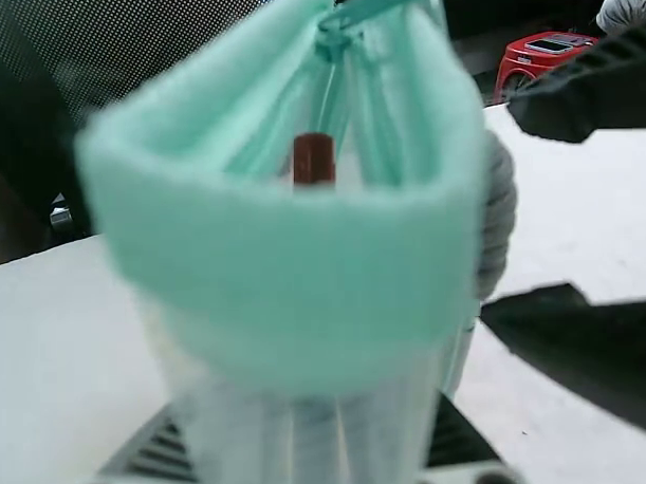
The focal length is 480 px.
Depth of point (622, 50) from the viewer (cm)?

approx. 9.3 cm

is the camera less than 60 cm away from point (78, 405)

yep

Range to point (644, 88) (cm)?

approx. 9.1 cm

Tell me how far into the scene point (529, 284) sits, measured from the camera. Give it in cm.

approx. 30.3 cm

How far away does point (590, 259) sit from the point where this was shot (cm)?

approx. 31.2 cm

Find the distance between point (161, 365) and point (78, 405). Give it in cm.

approx. 5.0 cm

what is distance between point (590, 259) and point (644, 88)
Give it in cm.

approx. 25.2 cm

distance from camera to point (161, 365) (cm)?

approx. 29.9 cm

